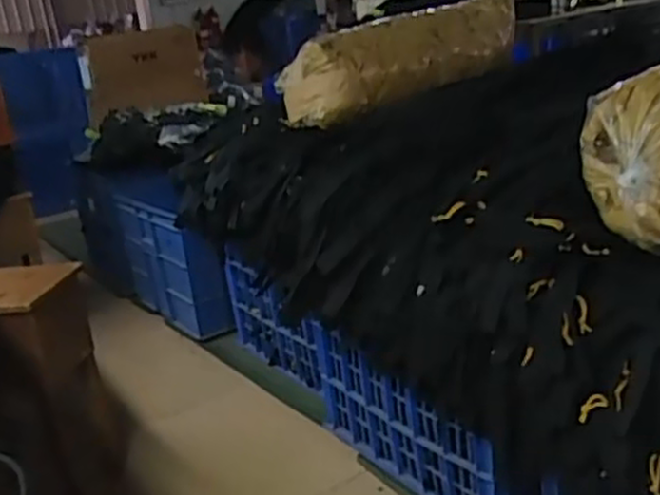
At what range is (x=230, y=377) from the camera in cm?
230.2

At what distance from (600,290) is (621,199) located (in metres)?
0.126

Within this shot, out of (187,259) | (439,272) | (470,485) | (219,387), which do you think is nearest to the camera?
(439,272)

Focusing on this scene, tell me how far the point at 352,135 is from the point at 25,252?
161.1cm

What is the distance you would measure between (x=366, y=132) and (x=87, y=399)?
1047mm

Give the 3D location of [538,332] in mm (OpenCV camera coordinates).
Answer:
(302, 122, 1083)

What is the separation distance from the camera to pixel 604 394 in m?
0.995

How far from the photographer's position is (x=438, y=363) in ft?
4.264

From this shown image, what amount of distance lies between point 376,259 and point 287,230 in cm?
20.0

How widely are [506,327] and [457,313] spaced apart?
0.465 ft

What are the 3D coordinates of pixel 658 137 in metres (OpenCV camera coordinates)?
(0.421, -0.141, 0.960)

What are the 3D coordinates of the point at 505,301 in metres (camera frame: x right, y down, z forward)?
(0.266, 0.082, 1.133)

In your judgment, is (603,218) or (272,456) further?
(272,456)

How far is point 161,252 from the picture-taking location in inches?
101.20

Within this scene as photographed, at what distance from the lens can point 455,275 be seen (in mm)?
1179

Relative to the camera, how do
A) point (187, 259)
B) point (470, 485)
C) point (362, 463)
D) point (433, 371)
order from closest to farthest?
point (433, 371), point (470, 485), point (362, 463), point (187, 259)

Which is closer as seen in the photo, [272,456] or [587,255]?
[587,255]

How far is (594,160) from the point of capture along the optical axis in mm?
1036

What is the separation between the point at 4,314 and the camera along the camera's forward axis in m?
1.505

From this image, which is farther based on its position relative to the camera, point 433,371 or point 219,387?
point 219,387

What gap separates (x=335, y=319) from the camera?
52.41 inches

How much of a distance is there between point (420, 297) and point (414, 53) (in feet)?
2.203

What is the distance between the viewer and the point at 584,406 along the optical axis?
1015 millimetres
